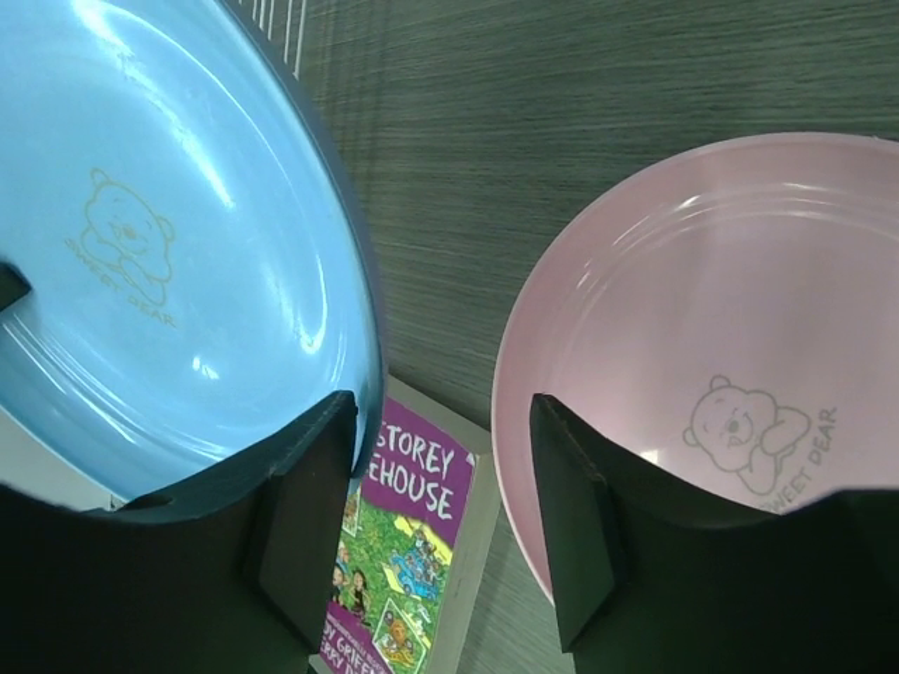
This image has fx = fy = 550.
For alignment with the blue plate at x=183, y=228, would you move the gripper left or right?
left
Work out how far the gripper fingertips are from the pink plate at x=710, y=315. Use centimeters. Leave out the unit.
11.3
